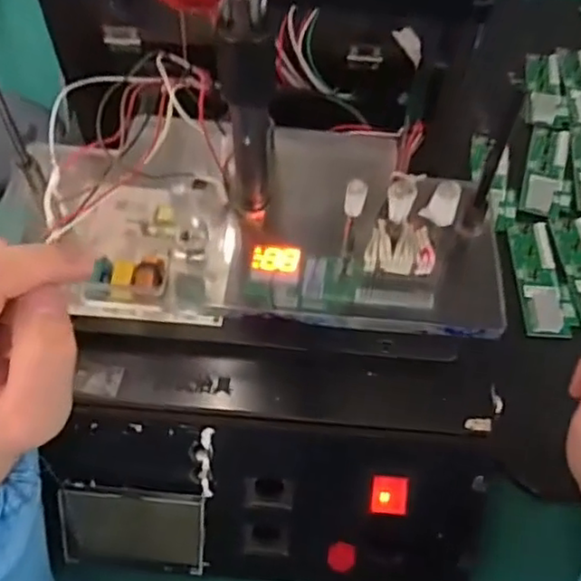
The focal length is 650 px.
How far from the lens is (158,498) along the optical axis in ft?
1.08

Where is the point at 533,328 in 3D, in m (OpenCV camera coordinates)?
(0.165, 0.026, 0.431)

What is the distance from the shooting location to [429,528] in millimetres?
327

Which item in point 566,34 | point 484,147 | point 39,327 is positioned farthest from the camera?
point 566,34

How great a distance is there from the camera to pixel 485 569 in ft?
1.15

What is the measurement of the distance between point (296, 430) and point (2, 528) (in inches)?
5.41

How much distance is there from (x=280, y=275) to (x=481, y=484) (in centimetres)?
14.8

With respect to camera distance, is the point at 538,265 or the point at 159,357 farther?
the point at 538,265

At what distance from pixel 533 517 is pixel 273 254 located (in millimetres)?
214

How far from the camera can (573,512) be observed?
1.164ft

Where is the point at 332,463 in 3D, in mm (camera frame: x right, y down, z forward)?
(22, 89, 326)

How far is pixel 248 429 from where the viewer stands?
0.32m

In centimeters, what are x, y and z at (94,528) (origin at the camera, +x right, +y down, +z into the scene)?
(-13.6, 16.6, 44.9)

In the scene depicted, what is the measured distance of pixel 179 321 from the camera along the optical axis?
0.33 metres

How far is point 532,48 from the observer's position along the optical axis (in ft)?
2.08

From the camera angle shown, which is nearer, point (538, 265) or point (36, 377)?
point (36, 377)

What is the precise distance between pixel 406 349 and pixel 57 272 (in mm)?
176

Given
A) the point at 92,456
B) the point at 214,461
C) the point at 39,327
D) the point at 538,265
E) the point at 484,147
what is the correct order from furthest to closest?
the point at 484,147 > the point at 538,265 > the point at 92,456 > the point at 214,461 > the point at 39,327

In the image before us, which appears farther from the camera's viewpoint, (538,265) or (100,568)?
(538,265)

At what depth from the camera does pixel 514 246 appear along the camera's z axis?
477 mm

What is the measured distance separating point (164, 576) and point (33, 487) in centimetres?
9.6

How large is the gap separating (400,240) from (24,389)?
180mm

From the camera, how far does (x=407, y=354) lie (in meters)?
0.33
